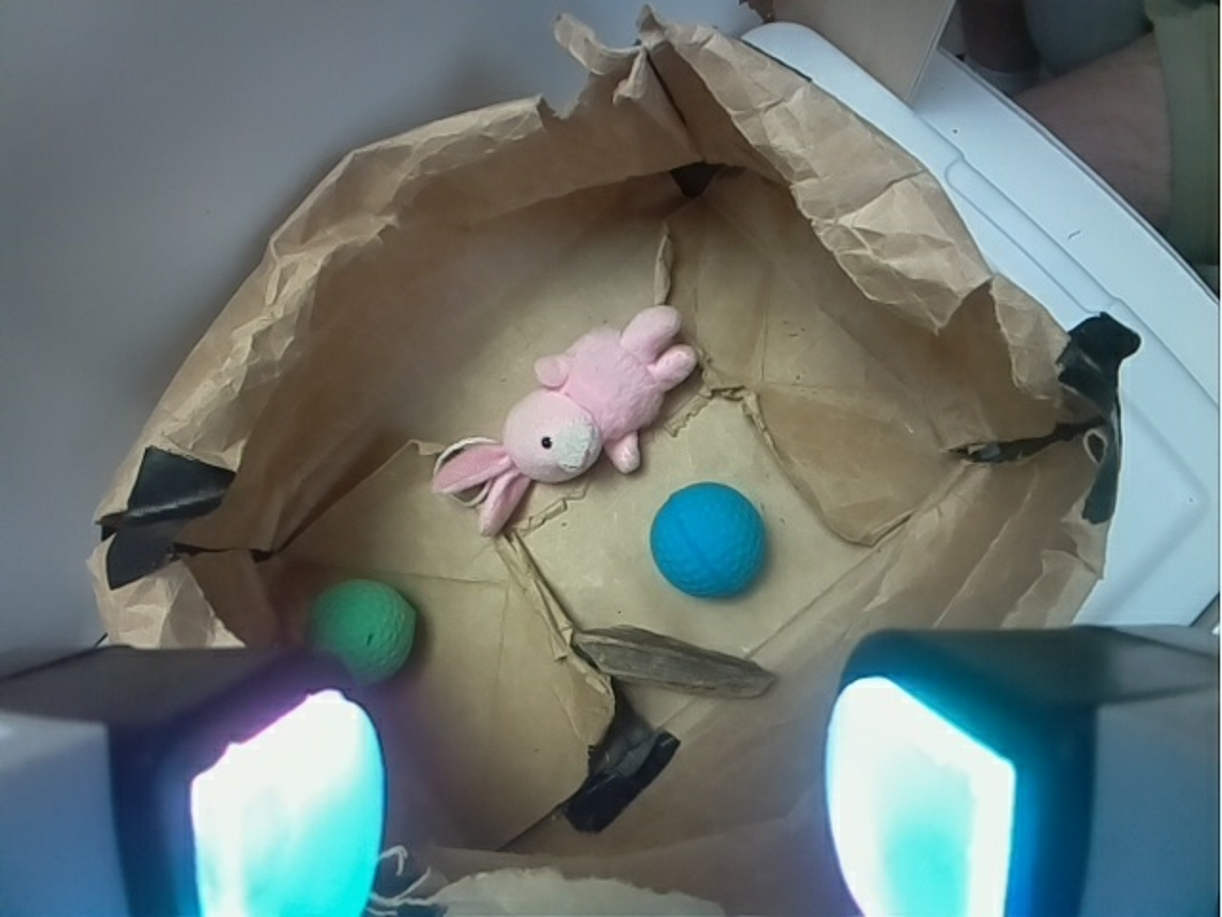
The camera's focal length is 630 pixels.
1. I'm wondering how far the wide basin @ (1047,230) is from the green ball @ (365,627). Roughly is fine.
My estimate is 31 centimetres.
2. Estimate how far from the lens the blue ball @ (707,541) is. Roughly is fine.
It's 21 centimetres away.
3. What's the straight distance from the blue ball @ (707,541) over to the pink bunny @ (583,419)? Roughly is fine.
6 centimetres
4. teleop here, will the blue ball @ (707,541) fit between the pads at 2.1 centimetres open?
No
